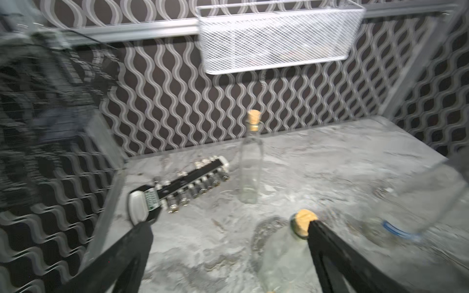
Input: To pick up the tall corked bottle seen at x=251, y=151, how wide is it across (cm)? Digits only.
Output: 5.1
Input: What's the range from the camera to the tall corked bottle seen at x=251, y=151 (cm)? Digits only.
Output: 35.8
